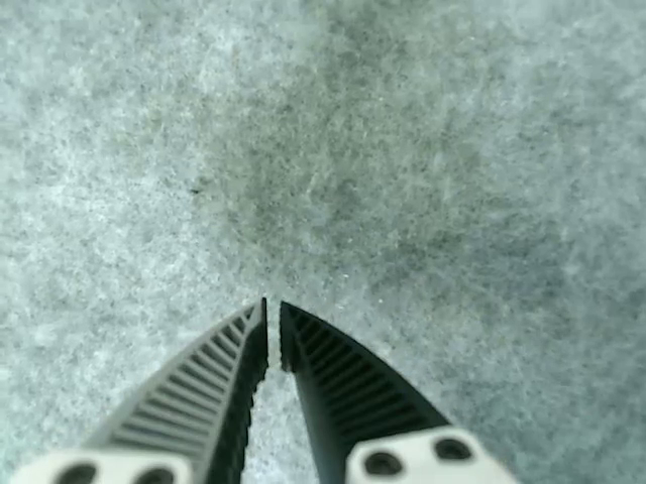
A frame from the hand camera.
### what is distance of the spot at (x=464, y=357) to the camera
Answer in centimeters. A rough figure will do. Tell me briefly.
About 13 cm from the camera.

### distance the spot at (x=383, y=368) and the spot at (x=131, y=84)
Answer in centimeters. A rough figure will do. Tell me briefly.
Around 10 cm, point to point.

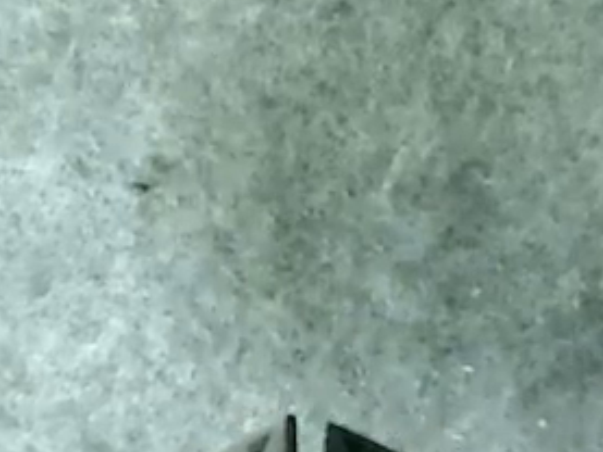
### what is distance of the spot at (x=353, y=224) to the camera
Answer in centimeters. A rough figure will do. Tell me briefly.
About 13 cm from the camera.

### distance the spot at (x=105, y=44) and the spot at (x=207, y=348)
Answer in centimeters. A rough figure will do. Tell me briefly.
Around 4 cm, point to point.

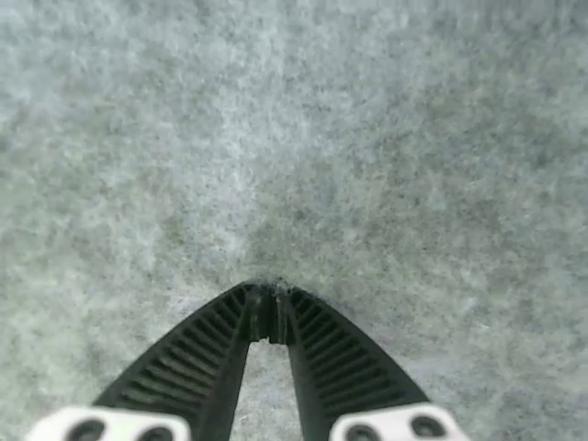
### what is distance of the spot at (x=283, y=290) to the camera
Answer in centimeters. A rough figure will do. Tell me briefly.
About 12 cm from the camera.

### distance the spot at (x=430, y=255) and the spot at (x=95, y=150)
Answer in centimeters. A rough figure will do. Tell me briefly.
Around 10 cm, point to point.

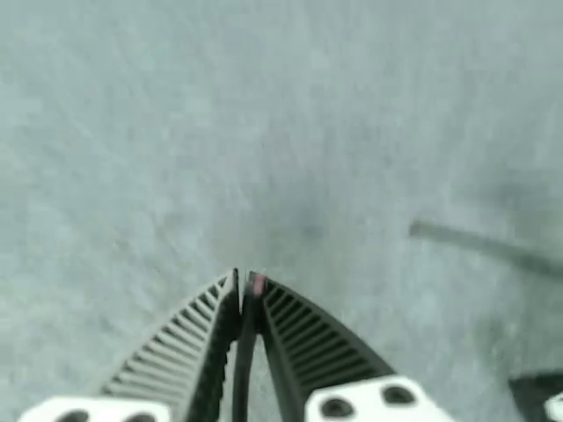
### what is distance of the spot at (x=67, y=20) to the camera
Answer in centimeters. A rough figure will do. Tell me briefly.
About 28 cm from the camera.

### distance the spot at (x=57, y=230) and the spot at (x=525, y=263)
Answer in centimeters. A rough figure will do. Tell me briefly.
Around 29 cm, point to point.

